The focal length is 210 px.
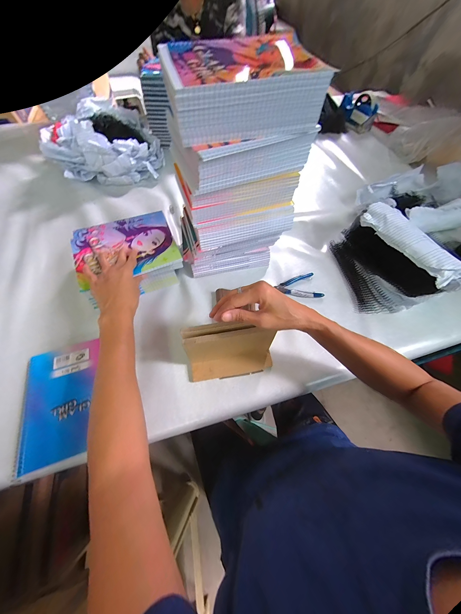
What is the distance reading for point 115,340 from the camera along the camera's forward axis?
310 millimetres

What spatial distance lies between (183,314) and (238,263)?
18.7 centimetres

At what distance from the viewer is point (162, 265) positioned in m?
0.418

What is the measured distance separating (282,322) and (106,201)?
0.687 meters

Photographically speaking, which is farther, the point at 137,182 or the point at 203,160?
the point at 137,182

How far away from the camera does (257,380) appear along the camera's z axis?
409 millimetres

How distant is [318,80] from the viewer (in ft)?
0.858

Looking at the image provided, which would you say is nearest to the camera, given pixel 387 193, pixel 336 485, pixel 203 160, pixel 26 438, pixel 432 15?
pixel 336 485

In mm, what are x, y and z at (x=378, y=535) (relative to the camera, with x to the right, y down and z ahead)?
(117, 181, 166)

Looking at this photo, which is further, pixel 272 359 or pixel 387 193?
pixel 387 193

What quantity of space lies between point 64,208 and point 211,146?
1.975 feet

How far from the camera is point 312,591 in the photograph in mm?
146

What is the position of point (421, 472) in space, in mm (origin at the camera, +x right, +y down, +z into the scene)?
(187, 162, 205)

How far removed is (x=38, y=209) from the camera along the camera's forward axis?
0.647 m

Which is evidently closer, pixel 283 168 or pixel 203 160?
pixel 203 160

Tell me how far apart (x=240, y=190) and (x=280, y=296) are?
0.672ft

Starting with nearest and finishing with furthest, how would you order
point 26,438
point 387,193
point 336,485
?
point 336,485
point 26,438
point 387,193

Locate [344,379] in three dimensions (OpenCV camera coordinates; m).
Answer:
(0.227, 0.144, 0.418)

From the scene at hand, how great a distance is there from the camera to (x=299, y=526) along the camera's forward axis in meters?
0.201

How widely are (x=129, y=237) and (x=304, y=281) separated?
42.2cm

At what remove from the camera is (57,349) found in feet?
1.426

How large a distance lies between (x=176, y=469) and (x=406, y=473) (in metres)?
1.098

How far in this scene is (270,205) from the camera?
1.303 ft
